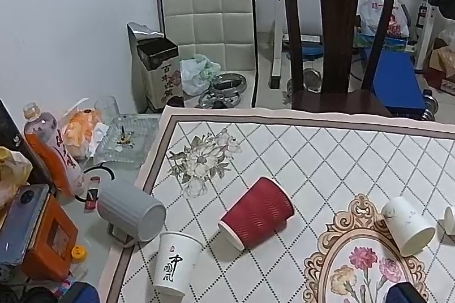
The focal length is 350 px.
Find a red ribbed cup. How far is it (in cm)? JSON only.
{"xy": [256, 213], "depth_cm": 56.9}
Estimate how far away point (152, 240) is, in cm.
62.3
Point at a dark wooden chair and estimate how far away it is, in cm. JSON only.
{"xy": [337, 37], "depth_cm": 125.8}
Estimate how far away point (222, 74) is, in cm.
147.4
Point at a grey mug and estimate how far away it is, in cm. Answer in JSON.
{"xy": [132, 211], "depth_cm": 57.3}
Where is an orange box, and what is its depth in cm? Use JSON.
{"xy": [51, 241], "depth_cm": 54.2}
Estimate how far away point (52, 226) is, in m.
0.551
